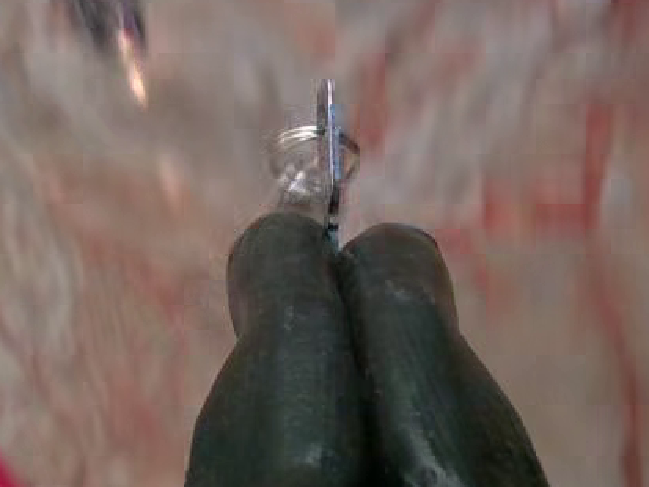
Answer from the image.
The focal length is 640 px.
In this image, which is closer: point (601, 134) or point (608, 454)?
point (601, 134)
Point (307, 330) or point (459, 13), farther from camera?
point (459, 13)
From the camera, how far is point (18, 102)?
46.7 cm
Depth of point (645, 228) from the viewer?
40.1 cm
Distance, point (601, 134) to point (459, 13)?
10.8 cm
